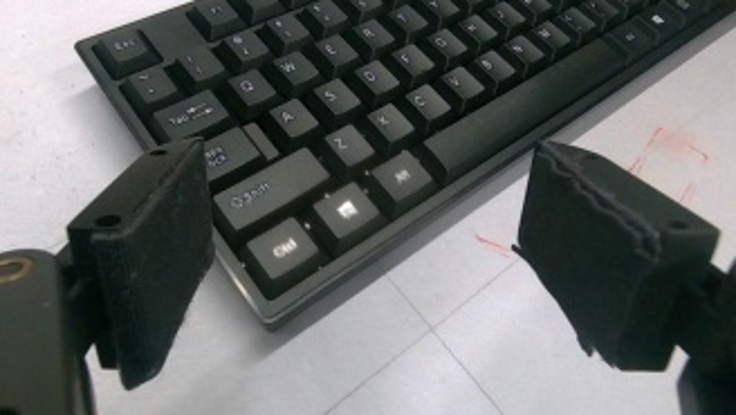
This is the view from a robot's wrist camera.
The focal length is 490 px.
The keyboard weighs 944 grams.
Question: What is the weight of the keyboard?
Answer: 944 grams

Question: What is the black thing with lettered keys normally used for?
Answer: Typing on a computer

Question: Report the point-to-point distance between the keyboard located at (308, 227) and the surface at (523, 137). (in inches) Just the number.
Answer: 3.6

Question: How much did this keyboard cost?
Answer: I can't tell the keyboard's price from the photo.

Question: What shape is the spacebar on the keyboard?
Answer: A long rectangle

